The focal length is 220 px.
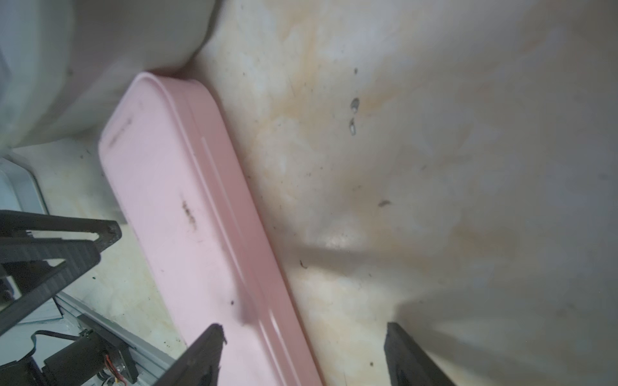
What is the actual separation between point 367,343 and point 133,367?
0.404 meters

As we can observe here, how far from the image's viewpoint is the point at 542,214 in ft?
0.202

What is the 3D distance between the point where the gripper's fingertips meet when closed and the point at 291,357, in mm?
24

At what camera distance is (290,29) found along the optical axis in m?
0.081

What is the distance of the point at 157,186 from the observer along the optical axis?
10.5cm

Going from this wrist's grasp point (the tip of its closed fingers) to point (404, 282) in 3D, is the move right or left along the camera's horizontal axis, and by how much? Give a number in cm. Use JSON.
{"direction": "right", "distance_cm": 4.0}

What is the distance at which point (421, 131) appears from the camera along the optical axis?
0.070m

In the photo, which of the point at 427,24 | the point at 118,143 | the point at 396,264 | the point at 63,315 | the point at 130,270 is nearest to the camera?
the point at 427,24

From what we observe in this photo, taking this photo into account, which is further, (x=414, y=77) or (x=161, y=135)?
(x=161, y=135)

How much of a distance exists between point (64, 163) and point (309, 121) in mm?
329

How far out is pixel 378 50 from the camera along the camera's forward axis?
0.228 feet

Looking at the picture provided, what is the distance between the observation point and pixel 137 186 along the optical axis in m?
0.115

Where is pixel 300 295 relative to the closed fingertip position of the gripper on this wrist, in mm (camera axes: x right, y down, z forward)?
(-3, -3, 25)

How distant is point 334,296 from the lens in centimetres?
10.8

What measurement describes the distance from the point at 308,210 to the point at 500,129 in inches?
2.77

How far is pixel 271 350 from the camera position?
4.04 inches

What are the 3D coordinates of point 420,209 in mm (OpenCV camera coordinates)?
(41, 2, 77)

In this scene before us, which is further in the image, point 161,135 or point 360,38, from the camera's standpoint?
point 161,135

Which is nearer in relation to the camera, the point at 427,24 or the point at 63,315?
the point at 427,24

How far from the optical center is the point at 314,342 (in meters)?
0.125

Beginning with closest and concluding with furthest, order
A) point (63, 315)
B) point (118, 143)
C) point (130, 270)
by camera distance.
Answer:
point (118, 143) < point (130, 270) < point (63, 315)

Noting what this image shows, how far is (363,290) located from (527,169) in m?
0.070

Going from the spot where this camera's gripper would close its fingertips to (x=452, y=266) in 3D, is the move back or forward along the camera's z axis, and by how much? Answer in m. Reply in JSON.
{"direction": "back", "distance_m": 0.018}

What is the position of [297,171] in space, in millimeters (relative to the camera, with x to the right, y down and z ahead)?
(-3, -14, 98)

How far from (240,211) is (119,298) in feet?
1.052

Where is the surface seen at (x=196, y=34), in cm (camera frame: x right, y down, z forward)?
(-4.6, -6.7, 9.1)

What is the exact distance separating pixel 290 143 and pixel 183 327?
0.130 m
